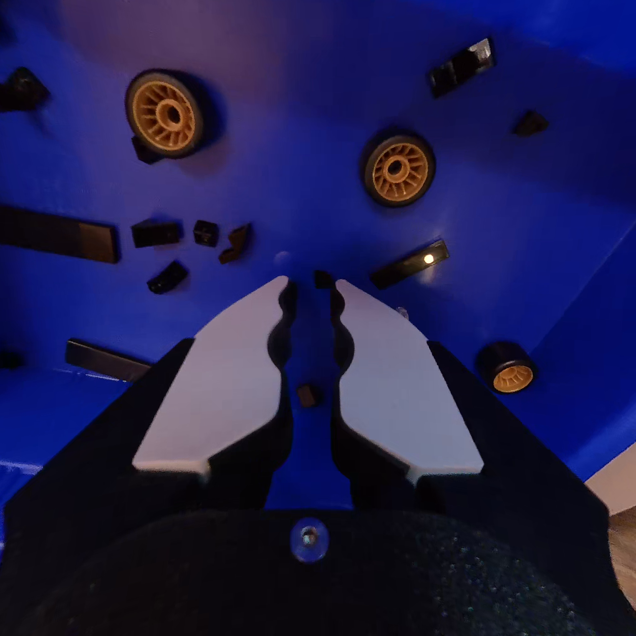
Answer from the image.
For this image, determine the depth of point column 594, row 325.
144 millimeters.
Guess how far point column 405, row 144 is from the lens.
102 millimeters.
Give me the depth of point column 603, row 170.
122 millimeters.
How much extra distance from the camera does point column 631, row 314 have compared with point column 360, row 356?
41 millimeters.
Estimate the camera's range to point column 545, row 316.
159 millimeters.
